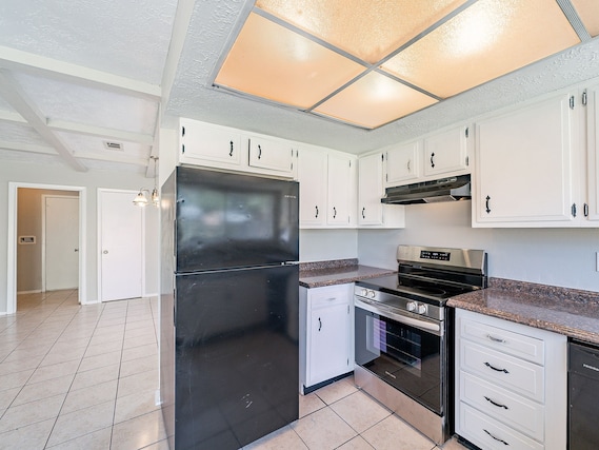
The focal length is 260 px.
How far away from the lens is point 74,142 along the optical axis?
3576 millimetres

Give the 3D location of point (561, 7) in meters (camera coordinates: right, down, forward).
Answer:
(1.01, -0.83, 0.96)

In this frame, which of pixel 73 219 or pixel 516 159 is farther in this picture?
pixel 73 219

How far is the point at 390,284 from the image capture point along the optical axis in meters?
2.18

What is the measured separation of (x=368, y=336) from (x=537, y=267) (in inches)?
52.7

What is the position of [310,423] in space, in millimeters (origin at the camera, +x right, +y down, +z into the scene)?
(82, 1425, 1897)

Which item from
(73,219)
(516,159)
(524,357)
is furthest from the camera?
(73,219)

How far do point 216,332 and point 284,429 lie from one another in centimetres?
94

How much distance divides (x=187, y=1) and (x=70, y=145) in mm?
3670

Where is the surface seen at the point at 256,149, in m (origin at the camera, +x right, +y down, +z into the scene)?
(-0.36, -0.64, 2.25)

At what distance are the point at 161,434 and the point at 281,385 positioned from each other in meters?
0.91

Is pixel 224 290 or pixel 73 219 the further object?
pixel 73 219

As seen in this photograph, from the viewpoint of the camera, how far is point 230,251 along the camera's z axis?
161 cm

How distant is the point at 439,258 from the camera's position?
2.36m

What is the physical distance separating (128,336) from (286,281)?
2962mm

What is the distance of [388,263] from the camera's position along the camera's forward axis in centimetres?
286

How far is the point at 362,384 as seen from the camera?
225 centimetres

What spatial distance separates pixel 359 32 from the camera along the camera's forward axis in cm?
114

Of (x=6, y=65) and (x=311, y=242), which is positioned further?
(x=311, y=242)

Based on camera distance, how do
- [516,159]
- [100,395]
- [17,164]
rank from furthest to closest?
[17,164] > [100,395] > [516,159]

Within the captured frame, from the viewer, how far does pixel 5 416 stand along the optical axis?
6.79 ft

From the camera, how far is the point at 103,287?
5.10 metres

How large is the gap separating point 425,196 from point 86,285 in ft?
19.0
